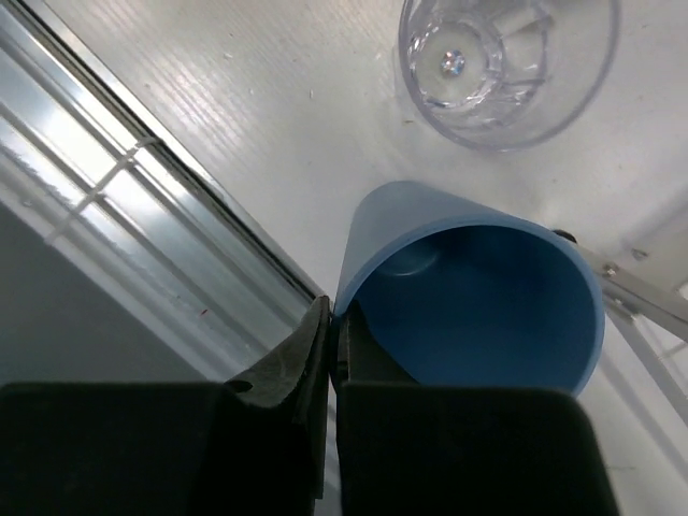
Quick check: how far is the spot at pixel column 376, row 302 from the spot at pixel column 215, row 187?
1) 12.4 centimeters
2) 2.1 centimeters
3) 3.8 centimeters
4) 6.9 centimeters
1)
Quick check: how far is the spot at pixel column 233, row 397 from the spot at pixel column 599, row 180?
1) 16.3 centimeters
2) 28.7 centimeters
2)
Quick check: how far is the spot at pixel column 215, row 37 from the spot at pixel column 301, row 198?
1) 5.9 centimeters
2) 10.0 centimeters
2)
